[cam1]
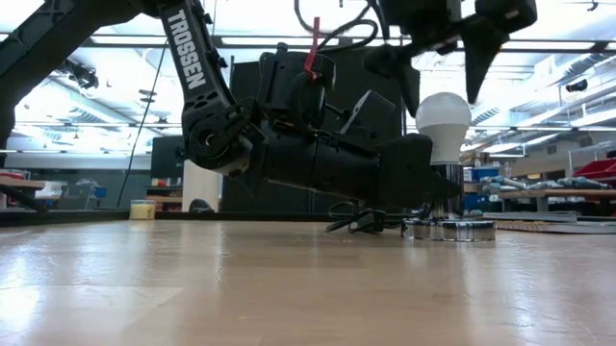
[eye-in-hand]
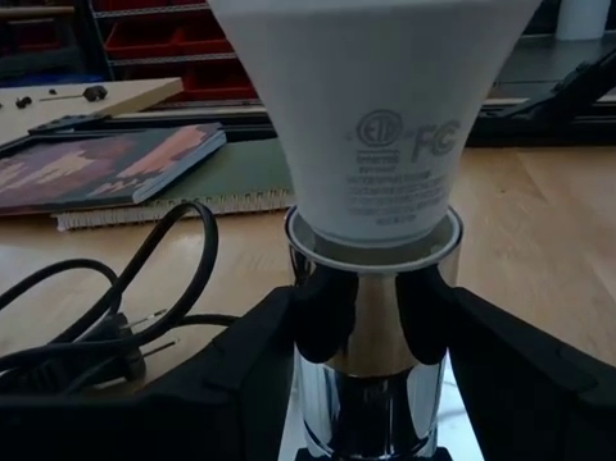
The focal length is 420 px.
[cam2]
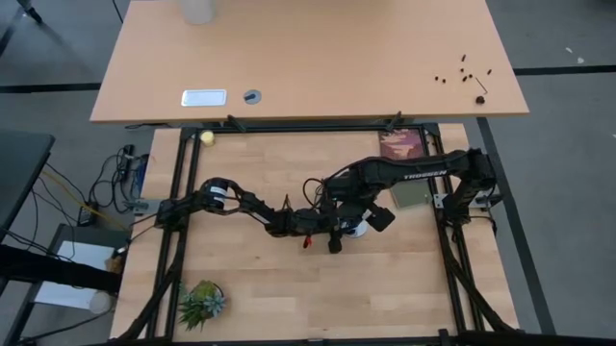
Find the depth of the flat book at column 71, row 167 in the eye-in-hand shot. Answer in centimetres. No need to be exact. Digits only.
34
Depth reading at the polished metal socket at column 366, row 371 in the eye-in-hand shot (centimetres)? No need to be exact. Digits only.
9
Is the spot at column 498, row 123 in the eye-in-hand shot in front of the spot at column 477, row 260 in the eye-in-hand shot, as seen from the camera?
no
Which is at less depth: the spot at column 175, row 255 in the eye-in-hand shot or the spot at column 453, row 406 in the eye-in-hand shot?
spot at column 453, row 406 in the eye-in-hand shot
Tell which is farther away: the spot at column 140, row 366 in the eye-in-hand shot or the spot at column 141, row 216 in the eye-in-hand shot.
spot at column 141, row 216 in the eye-in-hand shot
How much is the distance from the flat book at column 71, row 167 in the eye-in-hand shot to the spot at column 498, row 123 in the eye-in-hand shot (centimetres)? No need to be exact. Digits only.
36
